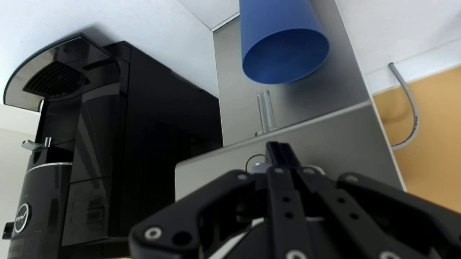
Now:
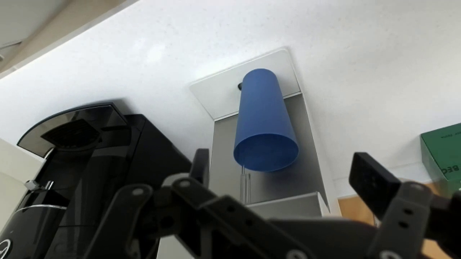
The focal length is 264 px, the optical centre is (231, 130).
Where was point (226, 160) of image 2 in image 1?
[235, 79]
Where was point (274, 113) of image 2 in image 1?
out of view
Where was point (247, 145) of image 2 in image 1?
[260, 54]
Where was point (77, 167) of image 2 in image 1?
[75, 116]
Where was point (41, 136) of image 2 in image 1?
[23, 89]
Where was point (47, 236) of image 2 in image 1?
[63, 194]
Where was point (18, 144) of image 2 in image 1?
[5, 103]
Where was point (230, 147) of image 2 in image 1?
[237, 61]
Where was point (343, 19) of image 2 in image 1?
out of view
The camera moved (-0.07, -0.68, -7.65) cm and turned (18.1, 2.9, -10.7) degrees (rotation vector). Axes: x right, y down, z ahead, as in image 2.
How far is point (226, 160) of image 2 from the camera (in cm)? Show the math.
Same point in image 1: (235, 79)
Lens distortion: small
Corrected for the turn = (235, 79) rotated by (-18.1, -2.9, 10.7) degrees = (223, 163)
Disparity in x = 223 - 226 = -3 px, too small to triangulate
Depth by eye ~ 44.8 cm
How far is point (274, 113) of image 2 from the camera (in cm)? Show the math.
Same point in image 1: out of view, so can't triangulate
Depth by eye ~ 35.2 cm
